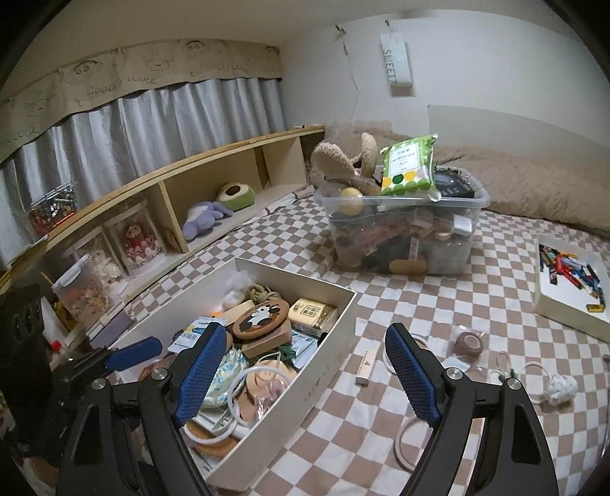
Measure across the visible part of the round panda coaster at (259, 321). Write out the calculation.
True size ≈ 9.3 cm
Edge pixels: (234, 335), (288, 304)
Size in the image = √((288 - 234)² + (335 - 304)²) = 62 px
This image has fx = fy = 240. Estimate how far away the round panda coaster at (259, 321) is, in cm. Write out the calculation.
Depth = focal length × true size / size in the image = 240 × 9.3 / 62 = 36.0 cm
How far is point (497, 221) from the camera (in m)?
0.61
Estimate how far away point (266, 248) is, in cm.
70.1
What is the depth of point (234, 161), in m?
1.04
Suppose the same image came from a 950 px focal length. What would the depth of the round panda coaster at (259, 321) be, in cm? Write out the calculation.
Depth = focal length × true size / size in the image = 950 × 9.3 / 62 = 142.5 cm
